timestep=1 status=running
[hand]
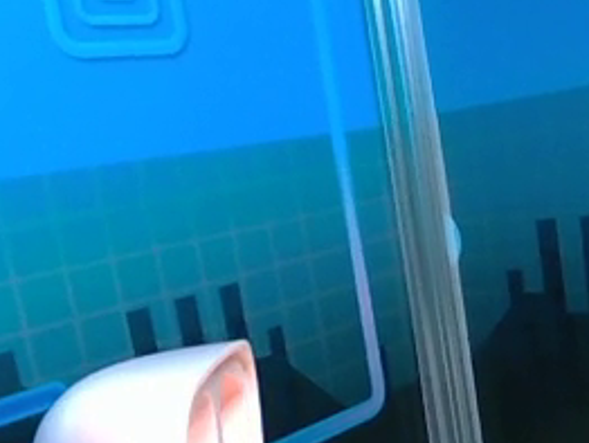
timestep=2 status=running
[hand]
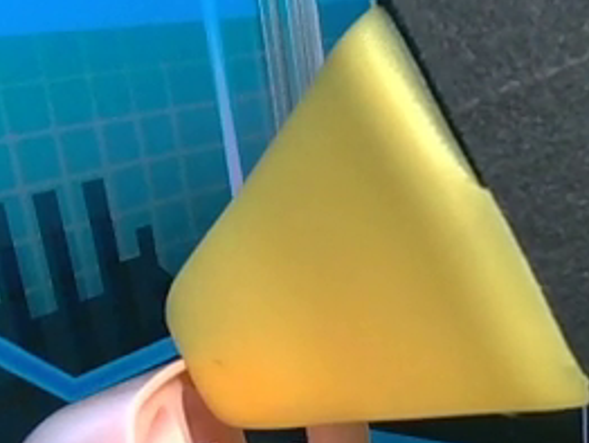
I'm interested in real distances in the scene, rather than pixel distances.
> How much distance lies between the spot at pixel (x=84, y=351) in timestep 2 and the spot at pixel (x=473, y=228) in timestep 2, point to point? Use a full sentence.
The direct distance between the spot at pixel (x=84, y=351) in timestep 2 and the spot at pixel (x=473, y=228) in timestep 2 works out to 62.9cm.
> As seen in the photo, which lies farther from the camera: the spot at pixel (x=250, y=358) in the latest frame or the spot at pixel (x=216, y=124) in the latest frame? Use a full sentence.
Depth comparison of the spot at pixel (x=250, y=358) in the latest frame and the spot at pixel (x=216, y=124) in the latest frame: the farther is the spot at pixel (x=216, y=124) in the latest frame.
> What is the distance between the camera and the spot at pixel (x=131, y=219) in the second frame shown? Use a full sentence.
The picture puts the spot at pixel (x=131, y=219) in the second frame shown at a depth of 69.8cm.
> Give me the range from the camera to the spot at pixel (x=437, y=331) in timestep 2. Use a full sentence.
The distance from the camera to the spot at pixel (x=437, y=331) in timestep 2 comes out to 6.8cm.
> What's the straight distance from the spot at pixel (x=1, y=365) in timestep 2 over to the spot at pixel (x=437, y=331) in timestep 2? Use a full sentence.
The direct distance between the spot at pixel (x=1, y=365) in timestep 2 and the spot at pixel (x=437, y=331) in timestep 2 works out to 58.8cm.
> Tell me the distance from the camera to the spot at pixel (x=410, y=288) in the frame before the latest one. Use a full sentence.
The estimated depth of the spot at pixel (x=410, y=288) in the frame before the latest one from the camera is 84.2cm.
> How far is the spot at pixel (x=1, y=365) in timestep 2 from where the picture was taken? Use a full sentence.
Relative to the camera, the spot at pixel (x=1, y=365) in timestep 2 sits at a depth of 60.9cm.
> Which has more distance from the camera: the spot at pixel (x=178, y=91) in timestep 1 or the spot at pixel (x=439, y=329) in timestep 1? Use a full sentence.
Comparing the spot at pixel (x=178, y=91) in timestep 1 and the spot at pixel (x=439, y=329) in timestep 1, the more distant object is the spot at pixel (x=439, y=329) in timestep 1.
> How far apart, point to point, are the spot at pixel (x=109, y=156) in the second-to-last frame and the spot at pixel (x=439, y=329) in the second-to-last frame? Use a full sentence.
The actual distance between the spot at pixel (x=109, y=156) in the second-to-last frame and the spot at pixel (x=439, y=329) in the second-to-last frame is close to 36.4cm.
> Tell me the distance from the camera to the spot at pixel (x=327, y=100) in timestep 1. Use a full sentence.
The spot at pixel (x=327, y=100) in timestep 1 lies at roughly 79.2cm from the camera.
